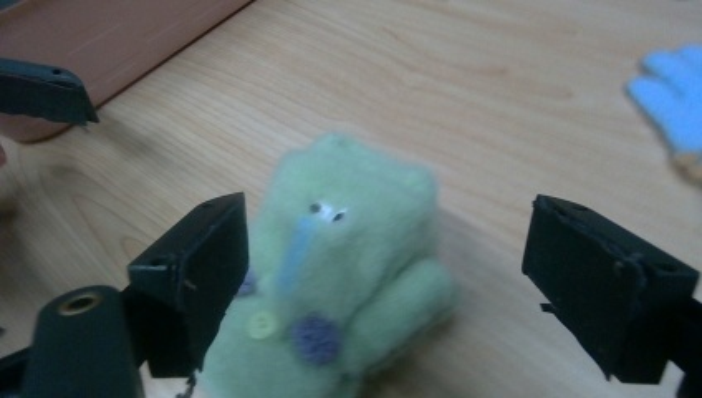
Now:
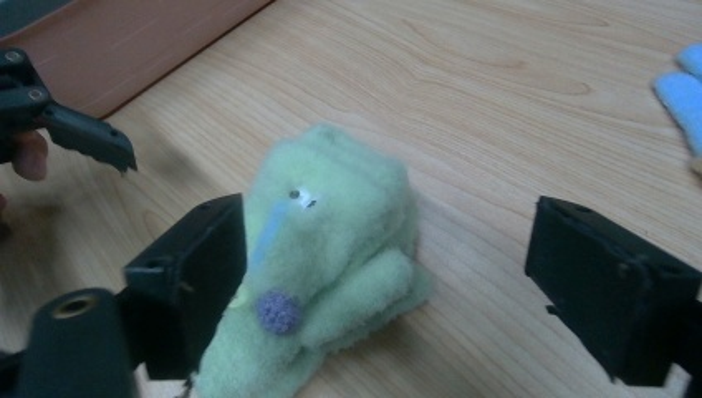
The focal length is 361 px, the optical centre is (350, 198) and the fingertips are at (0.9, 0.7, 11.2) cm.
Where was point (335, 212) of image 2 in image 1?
[369, 225]
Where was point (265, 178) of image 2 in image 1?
[281, 192]
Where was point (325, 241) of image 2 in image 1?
[358, 256]
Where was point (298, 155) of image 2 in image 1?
[315, 165]
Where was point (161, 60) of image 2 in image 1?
[125, 69]
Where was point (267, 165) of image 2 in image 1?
[280, 178]
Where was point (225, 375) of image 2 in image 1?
out of view
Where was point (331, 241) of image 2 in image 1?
[366, 255]
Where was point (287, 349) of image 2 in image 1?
[329, 378]
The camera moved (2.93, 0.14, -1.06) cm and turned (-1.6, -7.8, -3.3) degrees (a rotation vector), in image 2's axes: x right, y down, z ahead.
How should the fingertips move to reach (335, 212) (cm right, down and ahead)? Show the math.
Match in image 1: (369, 225)
Lens distortion: small
With the camera's turn undone = (369, 225) rotated by (1.6, 7.8, 3.3) degrees = (418, 218)
Shift in x = 418 − 335 = 83 px
Pixels from centre = 418 − 350 = 68 px
Depth = (focal length × move right − pixels from centre × move ahead) / shift = (361 × 2.93 − 68 × (-1.06)) / 83 = (1057.73 − (-72.08)) / 83 = 1129.81 / 83 = 13.6 cm
Right of the camera = (x − centre x) × depth / focal length = (335 − 350) × 13.6 / 361 = -0.6 cm
Down from the camera = (y − centre y) × depth / focal length = (212 − 198) × 13.6 / 361 = 0.5 cm
From the fingertips = (right, down, depth) − fingertips = (-0.6, 0.5, 13.6) − (0.9, 0.7, 11.2) = (-1.5, -0.2, 2.4) cm
Would the fingertips close on that exact spot? no
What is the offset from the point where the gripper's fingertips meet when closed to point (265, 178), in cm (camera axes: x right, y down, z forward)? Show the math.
Match in image 1: (281, 192)
Lens distortion: small
With the camera's turn undone = (281, 192) rotated by (1.6, 7.8, 3.3) degrees = (332, 180)
Shift in x = 332 − 265 = 67 px
Pixels from centre = 332 − 350 = -18 px
Depth = (focal length × move right − pixels from centre × move ahead) / shift = (361 × 2.93 − (-18) × (-1.06)) / 67 = (1057.73 − 19.08) / 67 = 1038.65 / 67 = 15.5 cm
Right of the camera = (x − centre x) × depth / focal length = (265 − 350) × 15.5 / 361 = -3.6 cm
Down from the camera = (y − centre y) × depth / focal length = (178 − 198) × 15.5 / 361 = -0.9 cm
From the fingertips = (right, down, depth) − fingertips = (-3.6, -0.9, 15.5) − (0.9, 0.7, 11.2) = (-4.5, -1.6, 4.3) cm
Would the fingertips close on that exact spot? no
